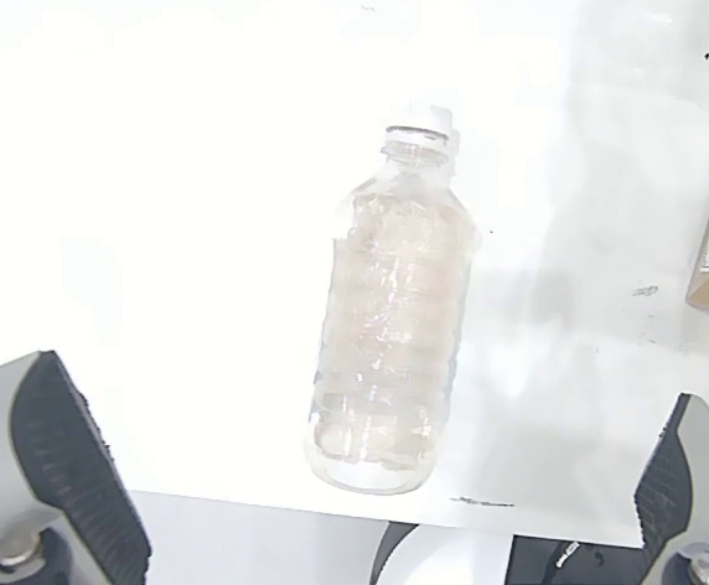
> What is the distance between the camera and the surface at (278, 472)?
33.6 cm
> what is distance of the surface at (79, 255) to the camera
33.6 cm
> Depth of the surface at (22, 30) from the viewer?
32.9 cm
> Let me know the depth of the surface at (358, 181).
32.0 cm
